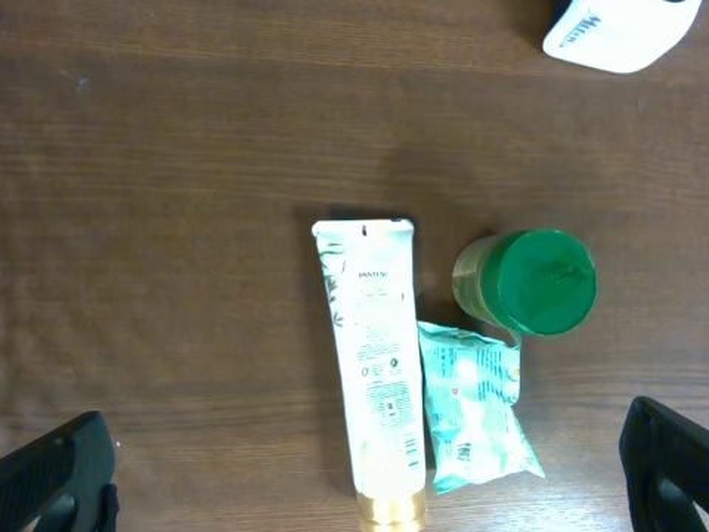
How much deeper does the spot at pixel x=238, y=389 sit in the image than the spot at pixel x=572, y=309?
0.056m farther.
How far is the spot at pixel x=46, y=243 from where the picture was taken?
0.333m from the camera.
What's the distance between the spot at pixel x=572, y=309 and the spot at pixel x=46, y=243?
approx 0.353m
